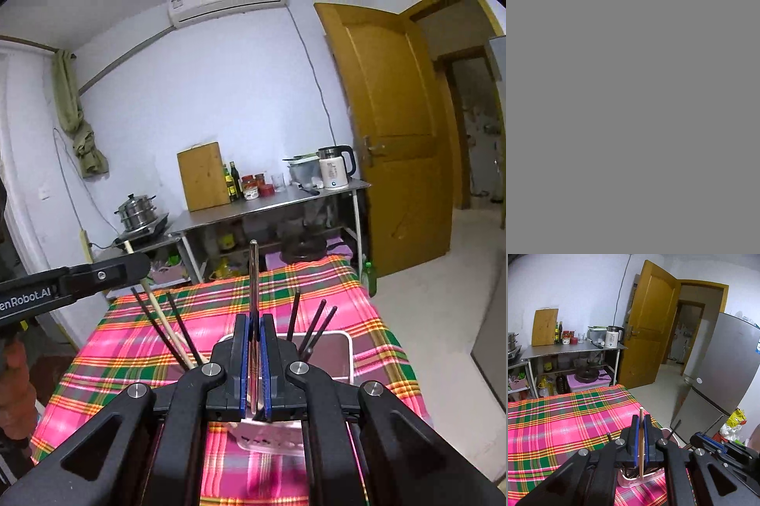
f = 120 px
In this image, the depth of the utensil holder near (630,480) is roughly 17.9cm.
In this image, the depth of the surface at (659,295) is roughly 131.5cm.
In this image, the depth of the plaid cloth near (545,428) is roughly 32.2cm.
In this image, the depth of the surface at (680,322) is roughly 309.8cm.
In this image, the depth of the surface at (719,410) is roughly 82.9cm.
In this image, the depth of the surface at (636,294) is roughly 115.9cm.
The z-distance from the camera to the surface at (550,366) is 118.3cm.
